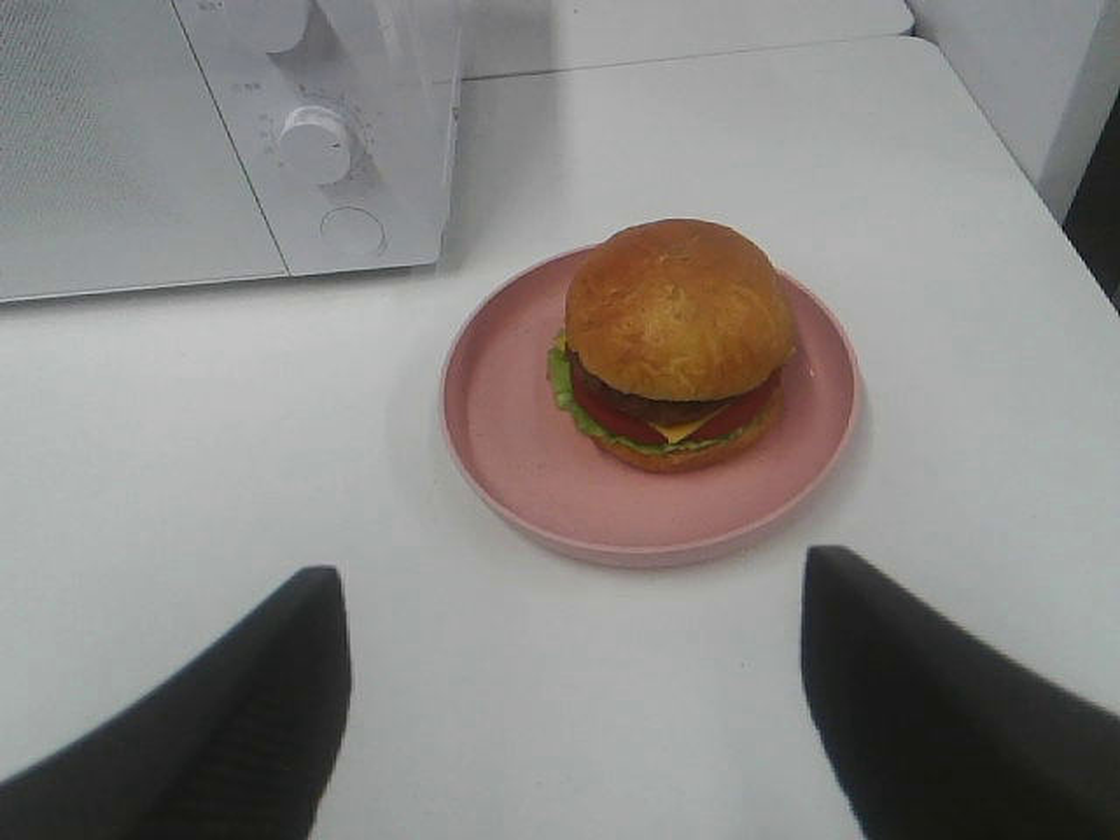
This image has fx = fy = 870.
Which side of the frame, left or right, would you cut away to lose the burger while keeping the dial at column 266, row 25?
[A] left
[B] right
B
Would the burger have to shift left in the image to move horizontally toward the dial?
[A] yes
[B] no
A
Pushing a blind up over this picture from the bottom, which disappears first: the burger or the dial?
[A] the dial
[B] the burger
B
